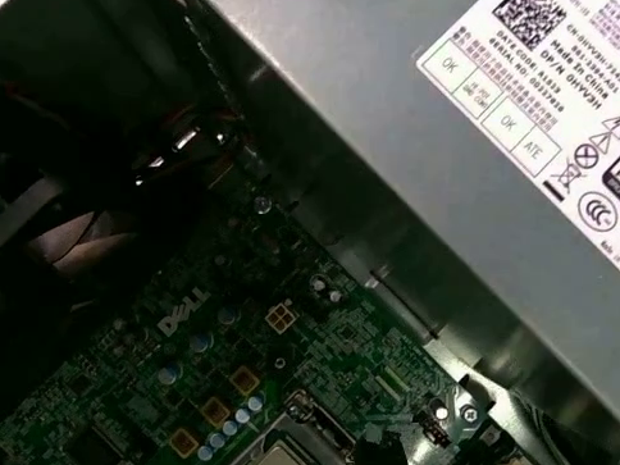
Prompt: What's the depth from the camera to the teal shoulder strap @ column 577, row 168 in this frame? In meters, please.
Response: Teal shoulder strap not visible.

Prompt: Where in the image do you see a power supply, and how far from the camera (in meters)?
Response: column 514, row 194, 0.088 m

